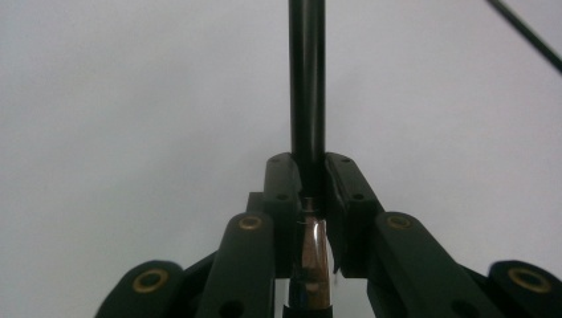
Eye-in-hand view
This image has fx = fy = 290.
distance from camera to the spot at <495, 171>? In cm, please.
19.0 centimetres

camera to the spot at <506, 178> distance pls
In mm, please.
190 millimetres

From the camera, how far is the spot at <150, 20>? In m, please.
0.183 metres

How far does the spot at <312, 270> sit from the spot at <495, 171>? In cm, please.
16.7 centimetres

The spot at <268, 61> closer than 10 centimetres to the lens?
no

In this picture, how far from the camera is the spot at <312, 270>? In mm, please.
91 millimetres

